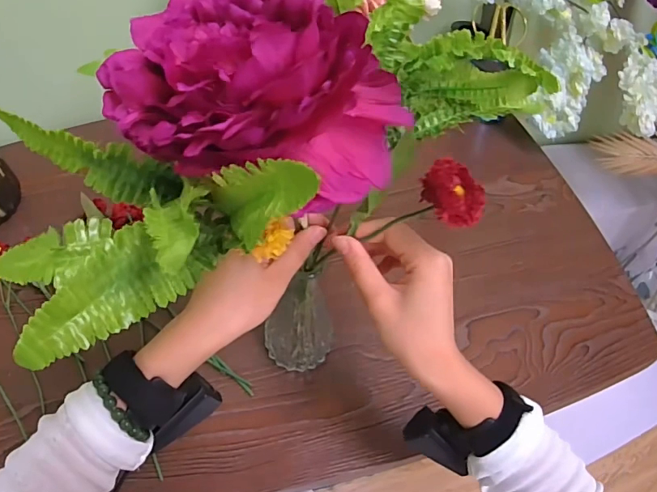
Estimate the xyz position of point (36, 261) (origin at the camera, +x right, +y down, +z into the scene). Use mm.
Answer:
(-159, 7, 240)

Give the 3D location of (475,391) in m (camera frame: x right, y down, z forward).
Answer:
(0.108, 0.100, 0.333)

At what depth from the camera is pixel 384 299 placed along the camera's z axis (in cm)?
33.0

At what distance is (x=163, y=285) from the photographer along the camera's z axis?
0.237 meters

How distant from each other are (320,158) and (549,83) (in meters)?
0.156

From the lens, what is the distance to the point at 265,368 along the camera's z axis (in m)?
0.493

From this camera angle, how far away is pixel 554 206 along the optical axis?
67.2cm

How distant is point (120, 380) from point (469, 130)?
71.5 cm

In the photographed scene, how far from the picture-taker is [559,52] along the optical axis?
687mm

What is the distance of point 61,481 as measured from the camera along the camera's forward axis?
26.3cm

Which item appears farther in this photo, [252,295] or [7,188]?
[7,188]

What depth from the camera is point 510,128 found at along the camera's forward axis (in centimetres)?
79.5

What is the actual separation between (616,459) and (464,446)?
3.786ft

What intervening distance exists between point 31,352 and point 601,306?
617 mm

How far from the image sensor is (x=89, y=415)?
0.283 meters

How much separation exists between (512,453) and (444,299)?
0.129 meters

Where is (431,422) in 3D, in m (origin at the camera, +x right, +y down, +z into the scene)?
(0.086, 0.136, 0.372)

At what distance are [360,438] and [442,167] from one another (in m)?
0.278

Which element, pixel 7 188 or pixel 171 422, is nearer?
pixel 171 422

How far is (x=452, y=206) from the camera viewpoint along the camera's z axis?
0.285 m
